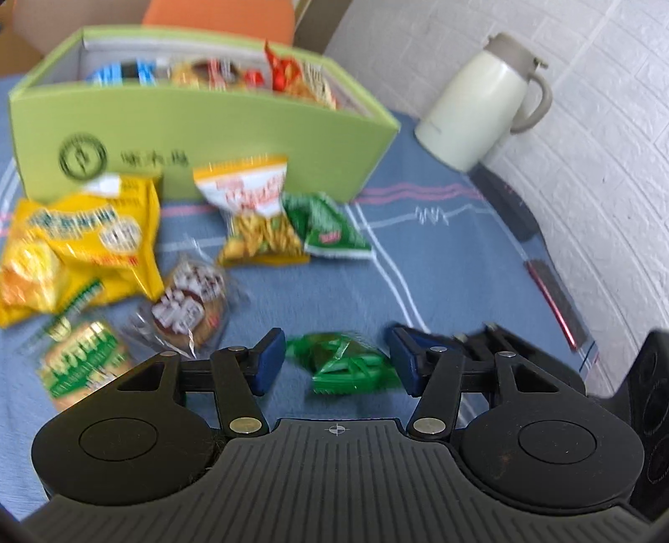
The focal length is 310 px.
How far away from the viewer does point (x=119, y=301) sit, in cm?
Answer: Approximately 14.1 cm.
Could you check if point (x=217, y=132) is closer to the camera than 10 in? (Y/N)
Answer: Y.
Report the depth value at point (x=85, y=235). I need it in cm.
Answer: That's 11.7 cm.
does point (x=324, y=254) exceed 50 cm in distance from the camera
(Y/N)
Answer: N.
